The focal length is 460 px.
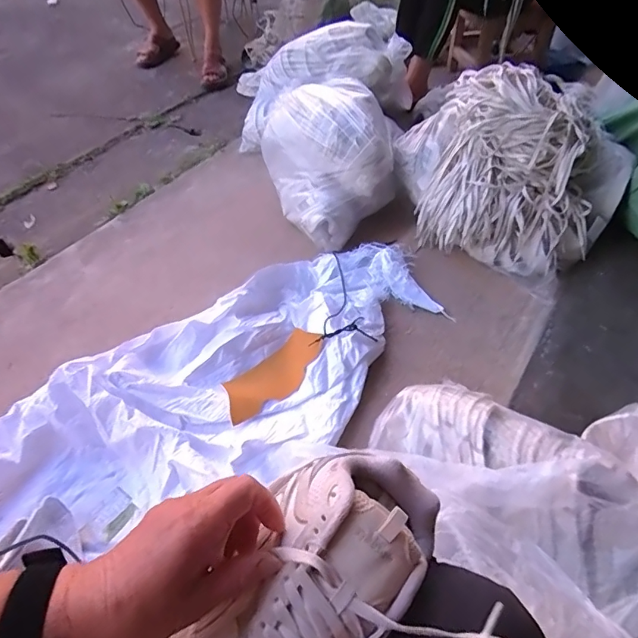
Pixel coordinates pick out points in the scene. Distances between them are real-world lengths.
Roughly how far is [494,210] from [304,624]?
95.7 centimetres

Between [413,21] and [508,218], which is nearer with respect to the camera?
[508,218]

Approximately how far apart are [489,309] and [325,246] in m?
0.434

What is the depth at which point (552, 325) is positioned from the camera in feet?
3.308

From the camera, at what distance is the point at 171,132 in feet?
6.142

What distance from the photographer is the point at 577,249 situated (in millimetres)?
1069

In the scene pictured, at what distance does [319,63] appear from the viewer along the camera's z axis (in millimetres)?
1445

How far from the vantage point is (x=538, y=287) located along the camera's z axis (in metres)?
1.074

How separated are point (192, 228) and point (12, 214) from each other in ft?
2.205

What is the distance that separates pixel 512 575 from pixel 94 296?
1088 millimetres

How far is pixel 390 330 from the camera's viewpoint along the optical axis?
1014 mm

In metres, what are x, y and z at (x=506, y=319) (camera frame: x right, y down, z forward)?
(0.416, 0.002, 1.027)

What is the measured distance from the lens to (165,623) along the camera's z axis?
267 mm

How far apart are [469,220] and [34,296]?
110.8cm

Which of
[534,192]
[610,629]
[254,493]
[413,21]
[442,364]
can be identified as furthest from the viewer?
[413,21]

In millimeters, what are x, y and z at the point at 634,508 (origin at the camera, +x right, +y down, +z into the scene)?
(395, 238, 580)

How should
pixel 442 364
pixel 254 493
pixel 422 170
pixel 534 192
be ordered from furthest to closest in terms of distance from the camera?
1. pixel 422 170
2. pixel 534 192
3. pixel 442 364
4. pixel 254 493

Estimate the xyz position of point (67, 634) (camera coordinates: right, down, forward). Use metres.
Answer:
(-0.136, 0.170, 0.249)

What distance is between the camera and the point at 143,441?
841mm

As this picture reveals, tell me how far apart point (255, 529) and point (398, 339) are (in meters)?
0.721

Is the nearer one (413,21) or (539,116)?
(539,116)

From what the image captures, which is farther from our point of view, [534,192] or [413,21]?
[413,21]

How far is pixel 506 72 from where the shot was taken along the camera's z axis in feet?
3.568
